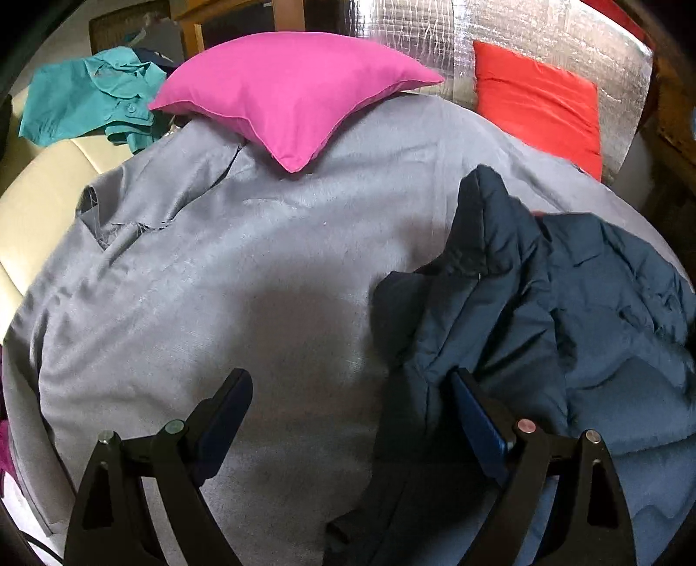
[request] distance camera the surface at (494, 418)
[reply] 72 mm
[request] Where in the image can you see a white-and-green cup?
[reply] can't see any white-and-green cup
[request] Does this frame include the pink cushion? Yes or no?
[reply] yes
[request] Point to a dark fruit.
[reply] not in the image
